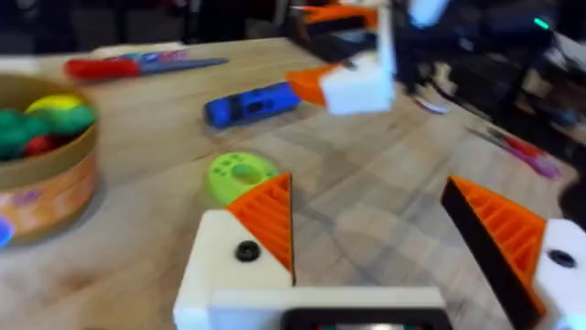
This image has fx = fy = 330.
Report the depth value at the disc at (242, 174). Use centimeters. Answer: 41.6 centimeters
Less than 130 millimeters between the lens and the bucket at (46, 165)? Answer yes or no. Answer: No
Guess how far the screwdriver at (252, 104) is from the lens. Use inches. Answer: 20.0 inches
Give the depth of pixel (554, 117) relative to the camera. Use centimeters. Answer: 172.3 centimeters
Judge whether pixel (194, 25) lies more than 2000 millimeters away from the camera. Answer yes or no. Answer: Yes
